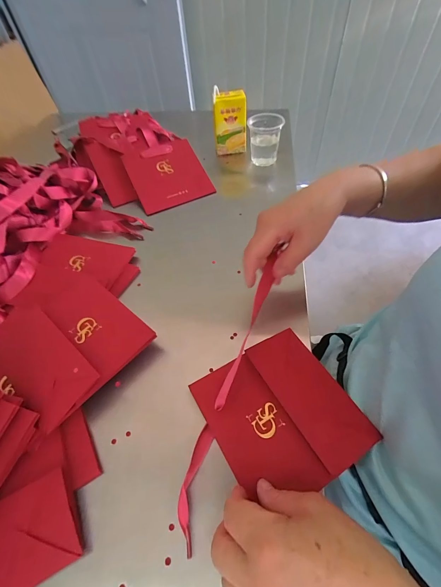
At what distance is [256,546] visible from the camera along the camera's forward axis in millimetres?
171

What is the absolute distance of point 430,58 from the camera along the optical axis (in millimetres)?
412

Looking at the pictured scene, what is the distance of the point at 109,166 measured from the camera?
527mm

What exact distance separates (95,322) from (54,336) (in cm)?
4.7

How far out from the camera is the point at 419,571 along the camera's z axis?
0.783 feet

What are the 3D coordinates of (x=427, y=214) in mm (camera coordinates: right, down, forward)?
(266, -102, 354)

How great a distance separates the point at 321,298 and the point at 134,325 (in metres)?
1.198

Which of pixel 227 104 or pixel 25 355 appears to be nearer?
pixel 25 355

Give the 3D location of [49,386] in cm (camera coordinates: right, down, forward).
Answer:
(-17.6, 9.6, 28.2)

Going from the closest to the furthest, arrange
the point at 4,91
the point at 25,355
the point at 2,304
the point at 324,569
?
the point at 324,569
the point at 25,355
the point at 2,304
the point at 4,91

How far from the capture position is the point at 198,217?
0.507 m

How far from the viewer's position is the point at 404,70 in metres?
0.402

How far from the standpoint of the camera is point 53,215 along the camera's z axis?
494 millimetres

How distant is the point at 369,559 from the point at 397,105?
57.5 centimetres

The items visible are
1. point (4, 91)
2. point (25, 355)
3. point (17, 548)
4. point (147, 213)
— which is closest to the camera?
point (17, 548)

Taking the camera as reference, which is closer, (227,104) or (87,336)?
(87,336)

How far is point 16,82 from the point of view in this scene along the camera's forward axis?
3.470 feet

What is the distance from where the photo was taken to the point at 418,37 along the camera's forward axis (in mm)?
376

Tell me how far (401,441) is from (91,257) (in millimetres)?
434

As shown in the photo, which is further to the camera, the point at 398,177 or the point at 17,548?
the point at 398,177

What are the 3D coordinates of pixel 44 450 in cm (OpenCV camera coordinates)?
(-16.6, 14.8, 25.9)

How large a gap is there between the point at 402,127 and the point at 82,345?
0.623 meters

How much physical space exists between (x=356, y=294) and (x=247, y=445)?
123.7 cm
